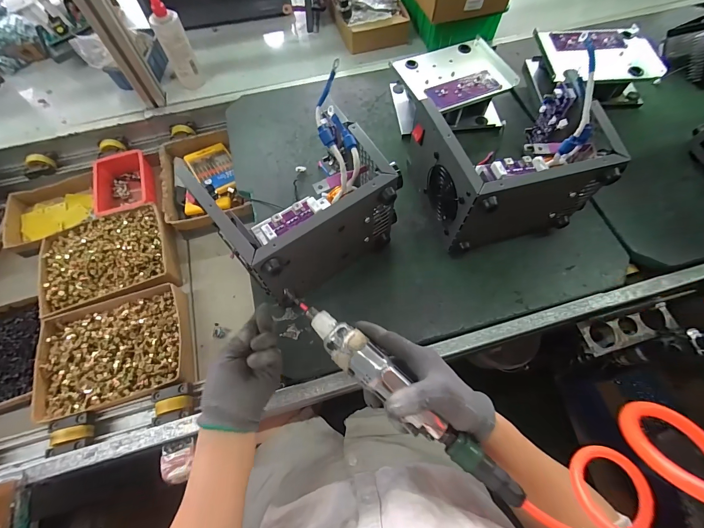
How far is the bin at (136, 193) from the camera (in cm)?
66.2
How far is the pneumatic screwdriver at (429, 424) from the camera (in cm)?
32.6
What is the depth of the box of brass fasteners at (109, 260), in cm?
58.9
